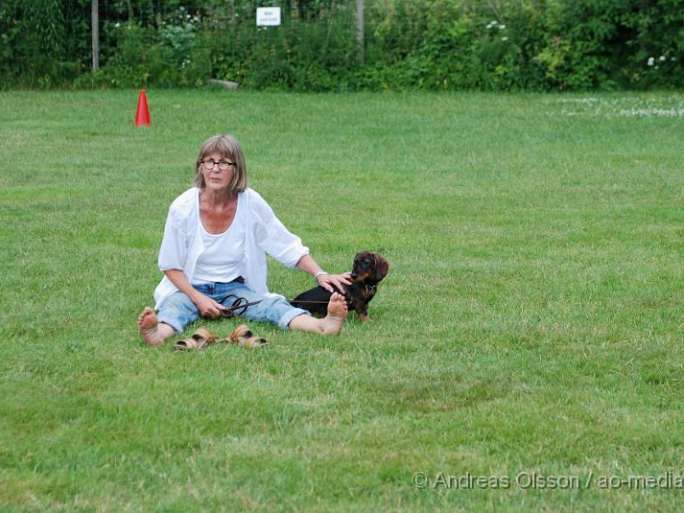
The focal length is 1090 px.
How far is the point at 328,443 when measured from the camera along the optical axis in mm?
4164

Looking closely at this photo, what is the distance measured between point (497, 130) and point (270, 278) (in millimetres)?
8241

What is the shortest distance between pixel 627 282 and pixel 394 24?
1434 cm

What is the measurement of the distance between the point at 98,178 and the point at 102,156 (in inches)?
61.6

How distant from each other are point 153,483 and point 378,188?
7047 millimetres

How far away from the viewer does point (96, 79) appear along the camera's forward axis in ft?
65.6

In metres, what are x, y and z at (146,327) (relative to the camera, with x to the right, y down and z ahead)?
(-0.95, 0.35, 5.32)

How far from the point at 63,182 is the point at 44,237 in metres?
2.75

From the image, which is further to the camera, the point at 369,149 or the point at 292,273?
the point at 369,149

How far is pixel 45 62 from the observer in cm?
2009

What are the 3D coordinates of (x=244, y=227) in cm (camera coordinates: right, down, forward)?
(-55, -16, 614)

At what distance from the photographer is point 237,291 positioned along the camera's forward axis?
6117mm

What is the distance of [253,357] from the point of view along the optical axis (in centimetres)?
522

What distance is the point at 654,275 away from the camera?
23.1ft

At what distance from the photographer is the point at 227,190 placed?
20.0 feet

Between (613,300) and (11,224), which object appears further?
(11,224)

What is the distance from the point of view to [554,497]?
12.2 ft

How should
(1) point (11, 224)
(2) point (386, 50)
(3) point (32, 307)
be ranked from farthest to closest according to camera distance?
(2) point (386, 50) → (1) point (11, 224) → (3) point (32, 307)

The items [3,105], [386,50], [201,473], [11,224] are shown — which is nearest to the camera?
[201,473]

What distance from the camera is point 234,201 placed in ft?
20.2

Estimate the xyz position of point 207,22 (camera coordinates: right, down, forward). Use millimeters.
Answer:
(-2520, -4392, 20499)

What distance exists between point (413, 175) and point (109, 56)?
10.8 metres

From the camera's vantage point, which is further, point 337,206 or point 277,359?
point 337,206
